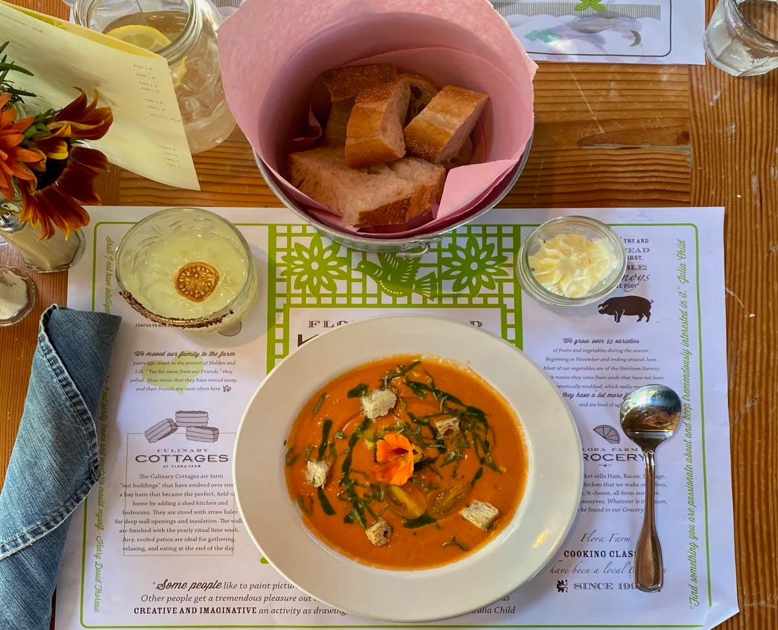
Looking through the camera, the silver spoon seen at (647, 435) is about 67.1 cm away.
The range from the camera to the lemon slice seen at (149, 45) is 60.7 cm.
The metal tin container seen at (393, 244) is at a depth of 61.4 cm.
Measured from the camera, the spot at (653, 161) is 69.7 cm away.
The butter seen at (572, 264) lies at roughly 67.1 cm from the camera.
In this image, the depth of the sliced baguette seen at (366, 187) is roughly 61.7 cm.
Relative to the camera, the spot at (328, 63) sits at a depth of 64.1 cm.
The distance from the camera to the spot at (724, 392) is 68.9 cm.
